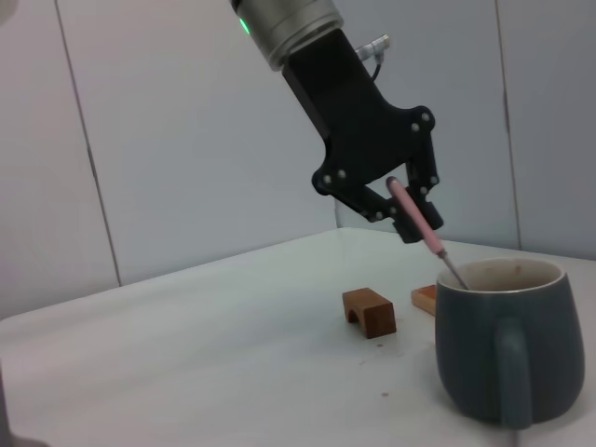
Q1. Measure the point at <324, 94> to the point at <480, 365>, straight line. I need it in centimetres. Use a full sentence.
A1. The distance separating the point at <324, 94> and the point at <480, 365> is roughly 19.8cm.

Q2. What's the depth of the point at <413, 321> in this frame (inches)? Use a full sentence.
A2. The distance between the lens and the point at <413, 321> is 21.4in.

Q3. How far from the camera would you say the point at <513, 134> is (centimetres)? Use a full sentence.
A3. The estimated depth of the point at <513, 134> from the camera is 70.4cm.

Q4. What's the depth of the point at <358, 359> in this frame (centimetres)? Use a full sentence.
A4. The z-distance from the camera to the point at <358, 359> is 48.0cm.

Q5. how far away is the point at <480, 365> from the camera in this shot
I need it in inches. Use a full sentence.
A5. The camera is separated from the point at <480, 365> by 13.4in.

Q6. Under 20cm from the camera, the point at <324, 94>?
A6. no

